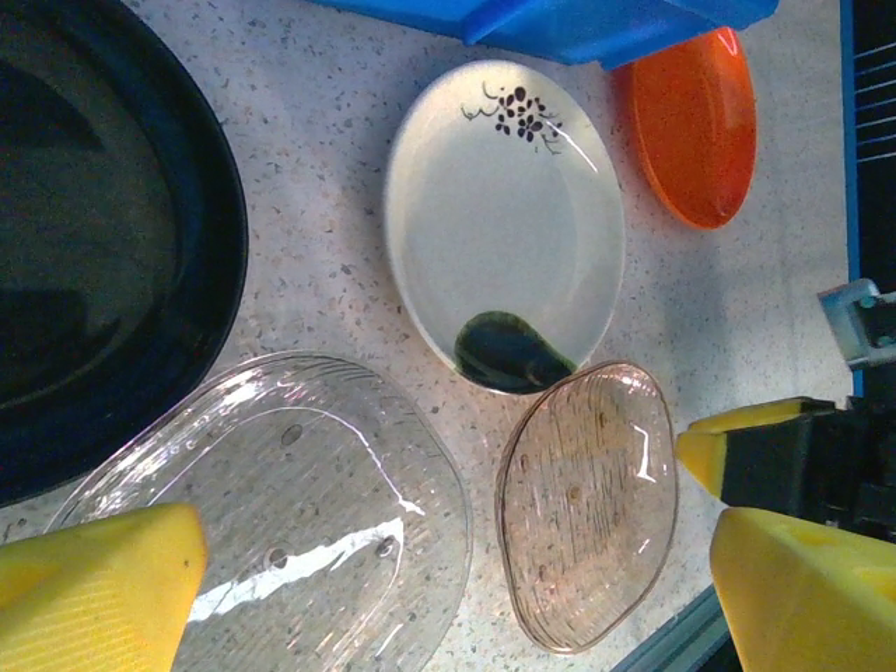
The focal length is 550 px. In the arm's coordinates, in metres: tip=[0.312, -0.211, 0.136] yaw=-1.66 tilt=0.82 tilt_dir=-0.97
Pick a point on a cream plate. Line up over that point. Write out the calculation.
Cream plate: pixel (506, 224)
Going straight down, the gripper lands at: (231, 436)
Error right in the picture ≈ 0.129 m
Error up in the picture ≈ 0.091 m
Picture right, in the arm's axes = (cos(yaw), sin(yaw)) = (cos(-1.66), sin(-1.66)) = (-0.089, -0.996)
Picture up, in the arm's axes = (-sin(yaw), cos(yaw)) = (0.996, -0.089)
Move = error right × picture right + error up × picture up = 0.129 × (-0.089, -0.996) + 0.091 × (0.996, -0.089) = (0.079, -0.137) m
New position = tip + move = (0.312, -0.211) + (0.079, -0.137) = (0.391, -0.348) m
Length of the move = √(0.079² + (-0.137)²) = 0.158 m
Lined up already (within 0.02 m)? 0.158 ≥ 0.02, so no
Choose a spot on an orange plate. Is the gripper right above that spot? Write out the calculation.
Orange plate: pixel (693, 126)
Going straight down, the gripper lands at: (231, 436)
Error right in the picture ≈ 0.298 m
Error up in the picture ≈ 0.179 m
Picture right, in the arm's axes = (cos(yaw), sin(yaw)) = (cos(-1.66), sin(-1.66)) = (-0.089, -0.996)
Picture up, in the arm's axes = (-sin(yaw), cos(yaw)) = (0.996, -0.089)
Move = error right × picture right + error up × picture up = 0.298 × (-0.089, -0.996) + 0.179 × (0.996, -0.089) = (0.152, -0.313) m
New position = tip + move = (0.312, -0.211) + (0.152, -0.313) = (0.464, -0.524) m
Length of the move = √(0.152² + (-0.313)²) = 0.348 m
Lined up (within 0.02 m)? 0.348 ≥ 0.02, so no
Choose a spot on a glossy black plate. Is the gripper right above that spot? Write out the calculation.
Glossy black plate: pixel (98, 238)
Going straight down, the gripper lands at: (231, 436)
Error right in the picture ≈ -0.041 m
Error up in the picture ≈ 0.064 m
Picture right, in the arm's axes = (cos(yaw), sin(yaw)) = (cos(-1.66), sin(-1.66)) = (-0.089, -0.996)
Picture up, in the arm's axes = (-sin(yaw), cos(yaw)) = (0.996, -0.089)
Move = error right × picture right + error up × picture up = -0.041 × (-0.089, -0.996) + 0.064 × (0.996, -0.089) = (0.067, 0.035) m
New position = tip + move = (0.312, -0.211) + (0.067, 0.035) = (0.379, -0.176) m
Length of the move = √(0.067² + 0.035²) = 0.076 m
Lined up (within 0.02 m)? 0.076 ≥ 0.02, so no
